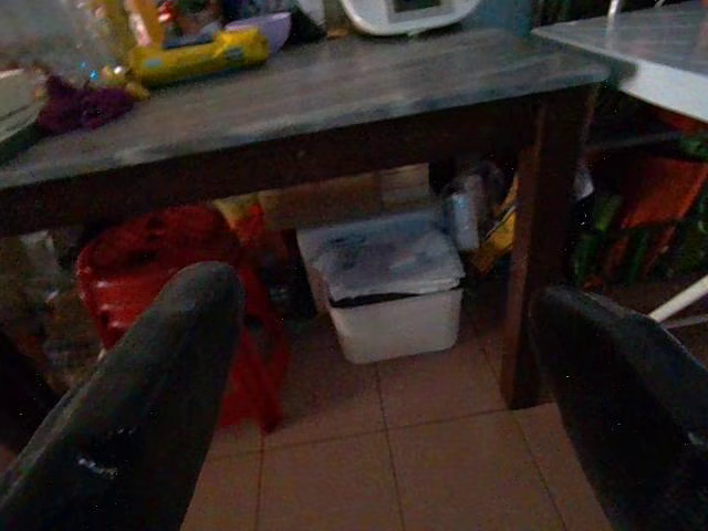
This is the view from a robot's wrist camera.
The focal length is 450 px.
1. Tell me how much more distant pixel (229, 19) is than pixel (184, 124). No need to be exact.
15 inches
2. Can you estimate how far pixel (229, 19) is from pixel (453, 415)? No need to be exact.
39 inches
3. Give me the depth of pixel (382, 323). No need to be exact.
40 inches
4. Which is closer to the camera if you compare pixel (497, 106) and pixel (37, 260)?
pixel (497, 106)
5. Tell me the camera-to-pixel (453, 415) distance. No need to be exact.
38 inches
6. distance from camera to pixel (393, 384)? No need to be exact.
41 inches
